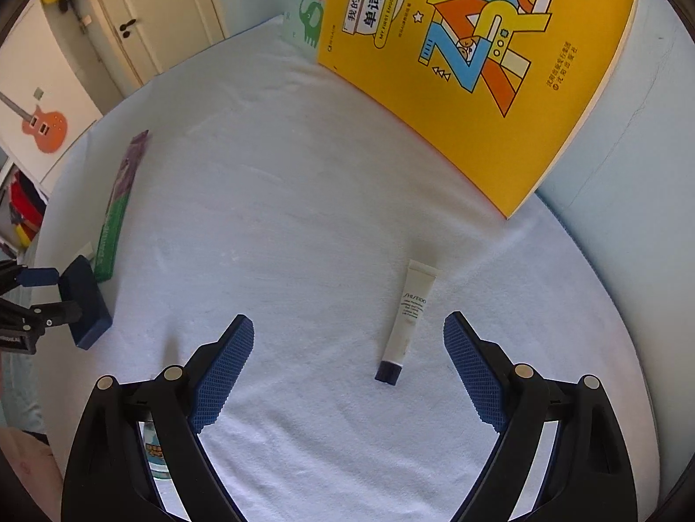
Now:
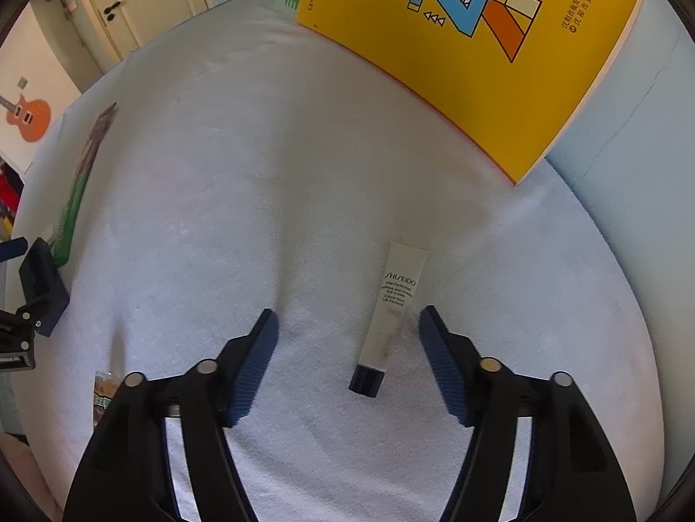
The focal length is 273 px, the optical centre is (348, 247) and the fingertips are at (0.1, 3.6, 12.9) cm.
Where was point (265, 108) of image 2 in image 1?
[299, 151]
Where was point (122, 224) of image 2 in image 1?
[173, 247]
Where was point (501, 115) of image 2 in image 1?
[495, 161]
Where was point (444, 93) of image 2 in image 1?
[449, 141]
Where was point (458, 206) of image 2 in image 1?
[458, 238]
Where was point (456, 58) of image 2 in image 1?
[458, 111]
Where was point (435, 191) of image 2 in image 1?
[439, 226]
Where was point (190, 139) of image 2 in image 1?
[232, 174]
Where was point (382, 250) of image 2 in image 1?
[399, 276]
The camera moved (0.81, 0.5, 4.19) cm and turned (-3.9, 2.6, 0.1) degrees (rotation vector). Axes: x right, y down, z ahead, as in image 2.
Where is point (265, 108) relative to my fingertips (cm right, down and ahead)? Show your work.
Same point in image 1: (299, 151)
Lens distortion: too large to triangulate
Estimated depth ≈ 18.2 cm
Right of the camera ≈ -6.4 cm
Down from the camera ≈ -10.6 cm
Offset = (right, down, depth) − fingertips = (-6.4, -10.6, 18.2) − (0.1, 3.6, 12.9) = (-6.5, -14.2, 5.3) cm
If I closed now, would that point be between the fingertips? no
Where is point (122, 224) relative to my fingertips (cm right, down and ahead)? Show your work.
Same point in image 1: (173, 247)
Lens distortion: too large to triangulate
Estimated depth ≈ 15.1 cm
Right of the camera ≈ -16.9 cm
Down from the camera ≈ -1.8 cm
Offset = (right, down, depth) − fingertips = (-16.9, -1.8, 15.1) − (0.1, 3.6, 12.9) = (-17.0, -5.4, 2.2) cm
If I closed now, would that point be between the fingertips? no
